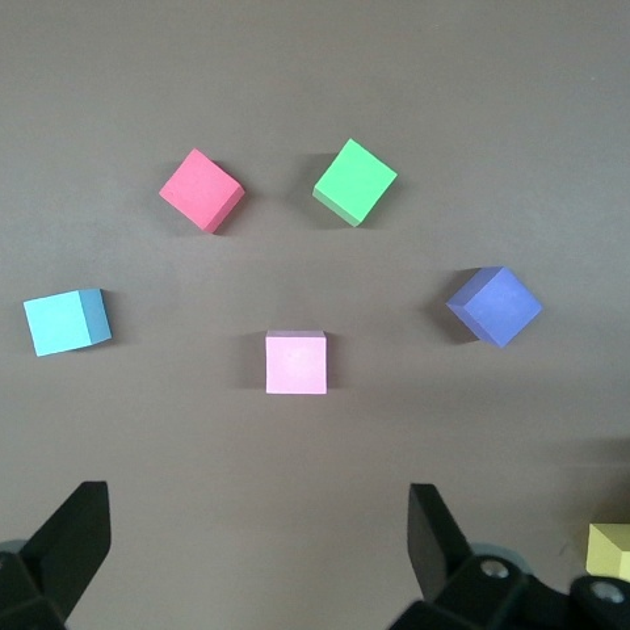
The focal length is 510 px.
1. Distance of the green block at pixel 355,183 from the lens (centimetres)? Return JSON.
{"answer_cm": 50.9}
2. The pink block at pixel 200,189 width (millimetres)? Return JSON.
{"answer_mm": 65}
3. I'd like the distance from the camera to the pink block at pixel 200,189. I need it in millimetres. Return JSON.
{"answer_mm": 513}
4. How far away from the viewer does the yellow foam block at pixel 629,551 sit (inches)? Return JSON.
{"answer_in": 21.7}
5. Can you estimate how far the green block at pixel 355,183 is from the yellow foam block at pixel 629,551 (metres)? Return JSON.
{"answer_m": 0.497}
